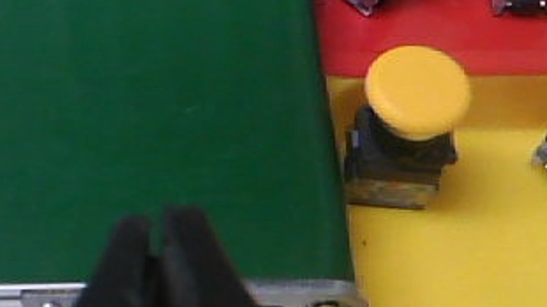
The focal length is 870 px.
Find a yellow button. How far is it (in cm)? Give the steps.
Location: (419, 94)
Endpoints: (383, 55), (454, 126)
Size in pixels = √((454 - 383)² + (126 - 55)²) = 100 px
Physical size ≈ 3.6 cm
Distance from the camera = focal length × physical size / size in pixels = 870 × 3.6 / 100 = 31.3 cm
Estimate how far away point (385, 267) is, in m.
0.354
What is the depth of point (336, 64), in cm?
37.7
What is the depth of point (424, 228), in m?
0.363
